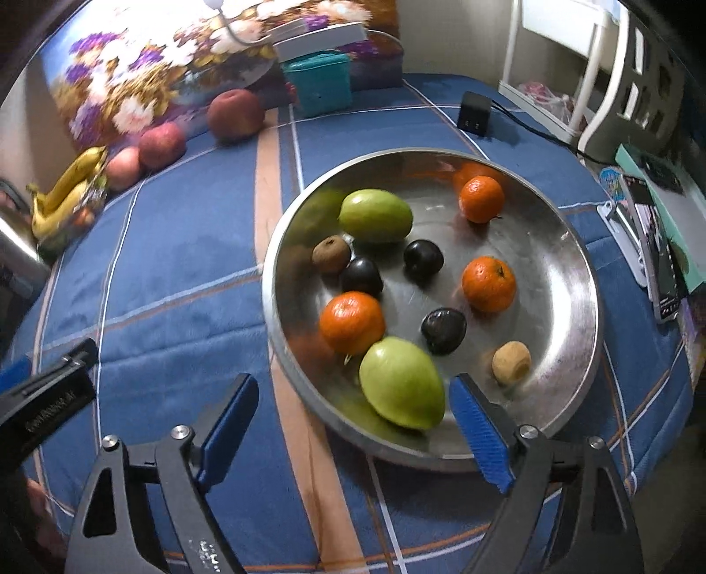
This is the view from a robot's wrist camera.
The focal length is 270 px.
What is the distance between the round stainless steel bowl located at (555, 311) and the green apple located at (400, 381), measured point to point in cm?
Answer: 13.7
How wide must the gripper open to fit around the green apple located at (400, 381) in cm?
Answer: 3.7
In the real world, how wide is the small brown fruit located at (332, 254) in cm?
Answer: 2.6
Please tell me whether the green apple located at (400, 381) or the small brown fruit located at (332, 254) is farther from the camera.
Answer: small brown fruit
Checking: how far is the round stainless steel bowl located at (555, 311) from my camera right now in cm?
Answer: 15.9
